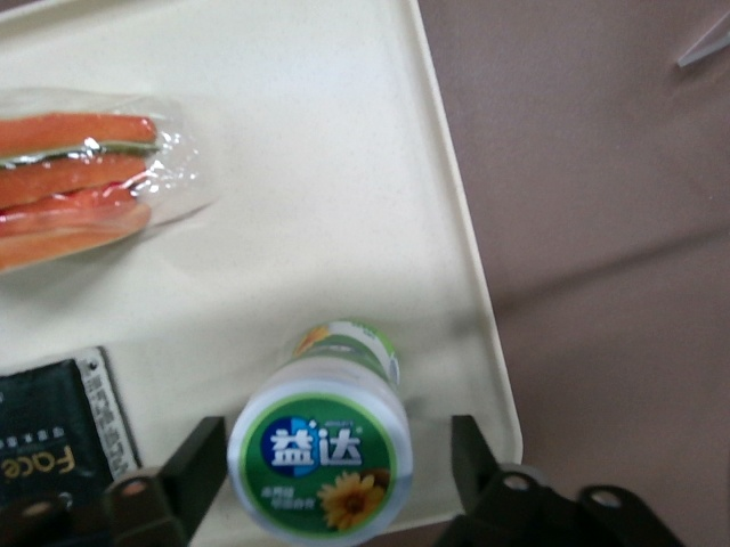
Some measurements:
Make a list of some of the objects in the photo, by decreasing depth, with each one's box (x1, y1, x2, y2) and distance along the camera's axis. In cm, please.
- white plastic tray: [0, 0, 521, 529], 19.6 cm
- black packet: [0, 348, 139, 507], 18.7 cm
- packaged sandwich: [0, 89, 206, 271], 16.6 cm
- white green gum bottle: [228, 320, 413, 547], 12.5 cm

